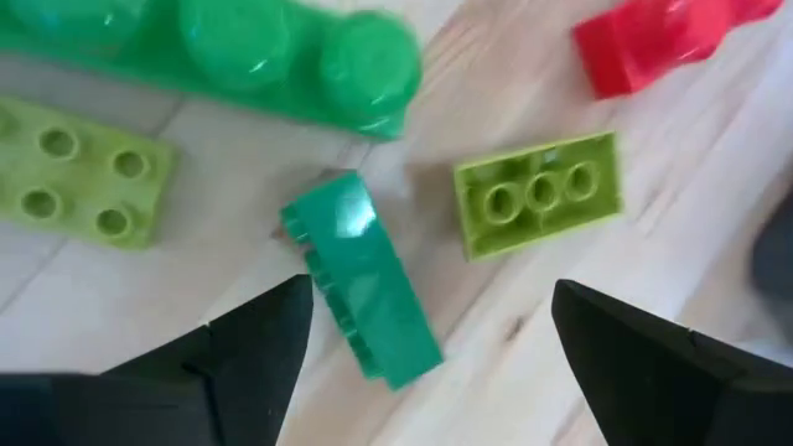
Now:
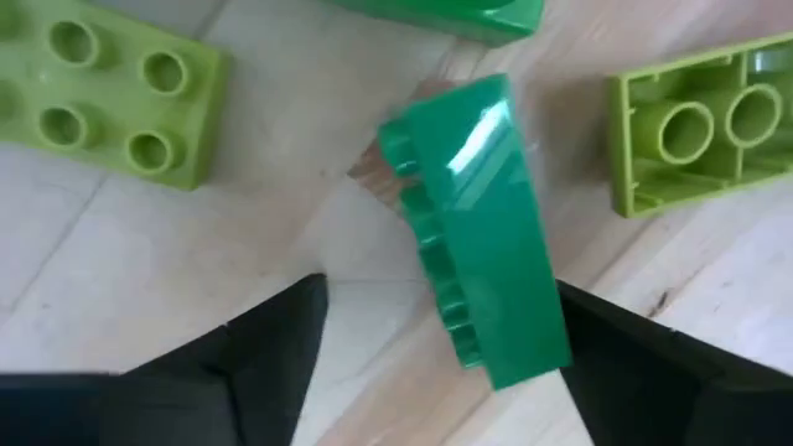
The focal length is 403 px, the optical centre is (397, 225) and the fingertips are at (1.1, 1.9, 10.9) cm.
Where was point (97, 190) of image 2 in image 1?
[54, 254]
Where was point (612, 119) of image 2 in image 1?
[454, 195]
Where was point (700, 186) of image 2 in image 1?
[516, 239]
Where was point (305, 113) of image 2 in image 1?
[236, 192]
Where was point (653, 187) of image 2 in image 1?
[491, 239]
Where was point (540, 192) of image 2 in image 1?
[416, 247]
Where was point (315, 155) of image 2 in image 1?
[244, 223]
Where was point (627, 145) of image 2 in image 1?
[463, 213]
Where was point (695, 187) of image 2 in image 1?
[513, 239]
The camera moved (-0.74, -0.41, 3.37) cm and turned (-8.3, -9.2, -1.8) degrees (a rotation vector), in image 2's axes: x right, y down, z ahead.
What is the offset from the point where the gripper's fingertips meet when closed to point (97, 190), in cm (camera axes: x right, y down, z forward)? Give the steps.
In image 1: (54, 254)
Lens distortion: small
With the camera's turn undone = (54, 254) rotated by (8.3, 9.2, 1.8) degrees = (153, 187)
Parallax in x = 153 - 97 = 56 px
Pixels from centre = 153 - 397 = -244 px
Depth = (focal length * move right - pixels from centre * move ahead) / parallax = (403 * (-0.74) - (-244) * 3.37) / 56 = (-298.22 - (-822.28)) / 56 = 524.06 / 56 = 9.4 cm
Right of the camera = (x - centre x) * depth / focal length = (97 - 397) * 9.4 / 403 = -7.0 cm
Down from the camera = (y - centre y) * depth / focal length = (190 - 225) * 9.4 / 403 = -0.8 cm
Offset = (right, down, depth) - fingertips = (-7.0, -0.8, 9.4) - (1.1, 1.9, 10.9) = (-8.1, -2.7, -1.5) cm
Between the fingers? no
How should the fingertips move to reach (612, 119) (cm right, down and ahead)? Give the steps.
In image 1: (454, 195)
Lens distortion: small
With the camera's turn undone = (454, 195) rotated by (8.3, 9.2, 1.8) degrees = (526, 136)
Parallax in x = 526 - 612 = -86 px
Pixels from centre = 526 - 397 = 129 px
Depth = (focal length * move right - pixels from centre * move ahead) / parallax = (403 * (-0.74) - 129 * 3.37) / (-86) = (-298.22 - 434.73) / (-86) = -732.95 / (-86) = 8.5 cm
Right of the camera = (x - centre x) * depth / focal length = (612 - 397) * 8.5 / 403 = 4.5 cm
Down from the camera = (y - centre y) * depth / focal length = (119 - 225) * 8.5 / 403 = -2.2 cm
Offset = (right, down, depth) - fingertips = (4.5, -2.2, 8.5) - (1.1, 1.9, 10.9) = (3.4, -4.1, -2.4) cm
Between the fingers? no
